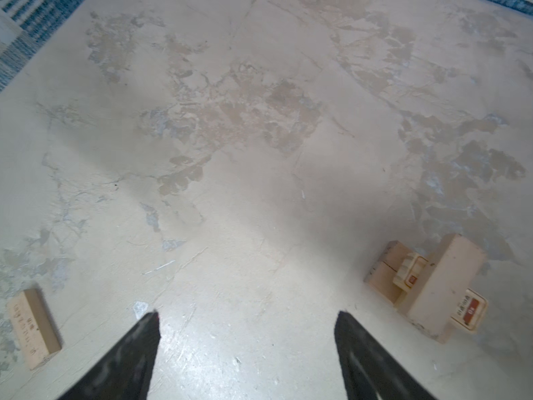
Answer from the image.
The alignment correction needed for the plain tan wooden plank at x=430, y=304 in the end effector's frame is 5.3 inches to the right and 2.1 inches down.
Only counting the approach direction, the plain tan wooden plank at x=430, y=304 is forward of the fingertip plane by 2.1 inches.
